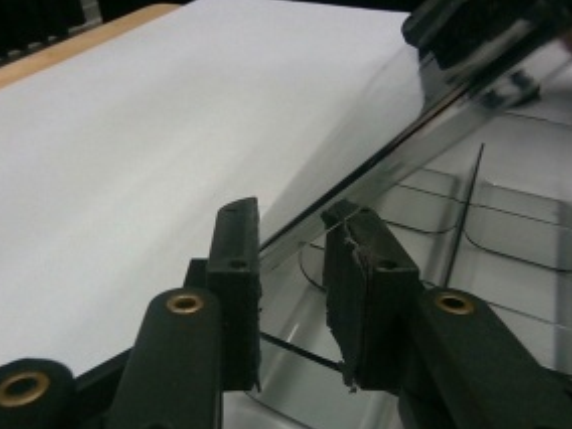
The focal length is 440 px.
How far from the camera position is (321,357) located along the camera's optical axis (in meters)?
0.173

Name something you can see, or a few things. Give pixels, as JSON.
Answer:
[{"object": "lid", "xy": [450, 111]}]

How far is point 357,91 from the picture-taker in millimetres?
364

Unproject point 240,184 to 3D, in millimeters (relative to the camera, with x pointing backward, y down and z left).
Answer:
(-264, -18, 28)

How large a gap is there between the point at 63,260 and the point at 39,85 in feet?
0.787

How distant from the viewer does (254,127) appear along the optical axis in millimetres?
317

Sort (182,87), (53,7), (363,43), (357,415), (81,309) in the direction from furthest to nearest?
(53,7), (363,43), (182,87), (81,309), (357,415)

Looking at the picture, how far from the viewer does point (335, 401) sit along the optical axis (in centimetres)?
16.0

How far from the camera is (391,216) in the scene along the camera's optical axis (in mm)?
241

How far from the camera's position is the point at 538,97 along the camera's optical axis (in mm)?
355

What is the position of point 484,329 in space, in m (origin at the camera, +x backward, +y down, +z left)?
(-0.067, 0.017, -0.030)

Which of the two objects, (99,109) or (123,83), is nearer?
(99,109)

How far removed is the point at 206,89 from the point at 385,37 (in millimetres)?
209

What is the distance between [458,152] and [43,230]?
10.10 inches

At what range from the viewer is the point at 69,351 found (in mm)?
173

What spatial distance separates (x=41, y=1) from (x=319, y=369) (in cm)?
238.7

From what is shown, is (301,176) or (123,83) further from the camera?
(123,83)

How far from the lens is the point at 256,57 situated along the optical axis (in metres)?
0.421
